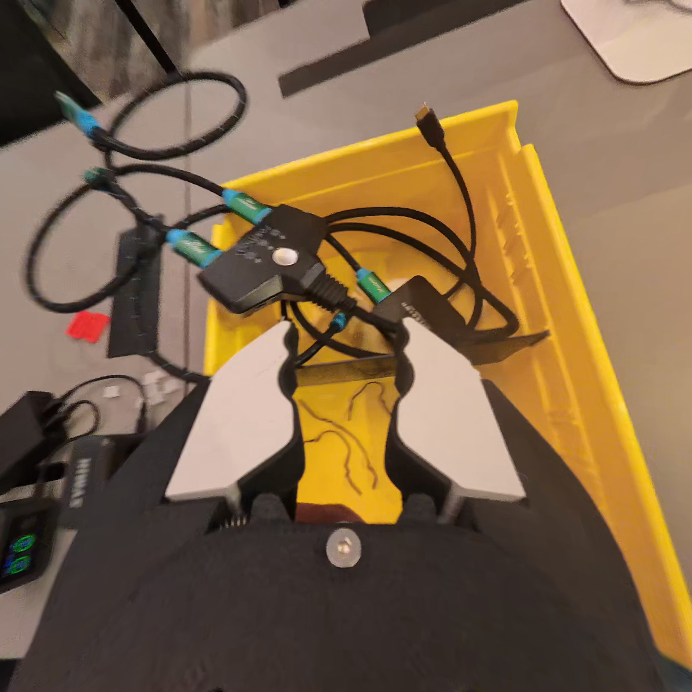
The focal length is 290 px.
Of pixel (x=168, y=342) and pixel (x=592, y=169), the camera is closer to pixel (x=592, y=169).
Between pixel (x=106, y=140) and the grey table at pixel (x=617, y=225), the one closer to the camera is pixel (x=106, y=140).
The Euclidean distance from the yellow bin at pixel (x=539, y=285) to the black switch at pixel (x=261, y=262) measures 6.6 inches.
